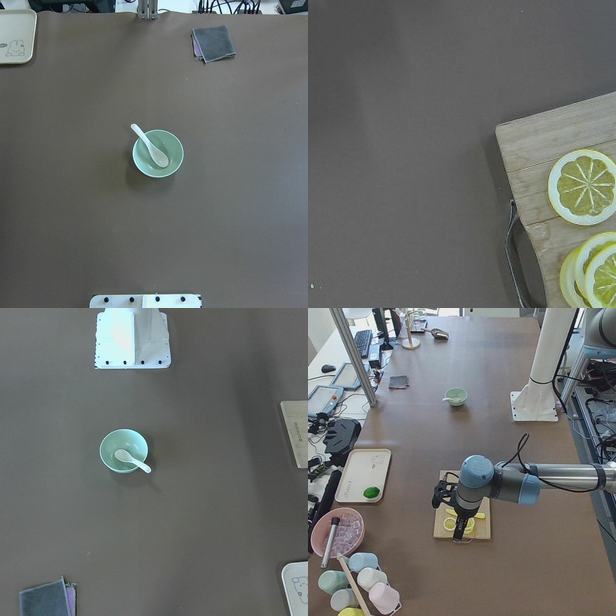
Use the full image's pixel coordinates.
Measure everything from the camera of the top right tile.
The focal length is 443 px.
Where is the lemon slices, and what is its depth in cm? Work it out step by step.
Position in the image: (586, 185)
Edges: (585, 149), (585, 225)
Size in pixels = 225 - 149 = 76 px
Actual size ≈ 5.9 cm
Depth = focal length * actual size / size in pixels = 443 * 5.9 / 76 = 34.4 cm
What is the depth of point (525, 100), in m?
0.380
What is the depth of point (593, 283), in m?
0.323
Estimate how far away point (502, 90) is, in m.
0.383
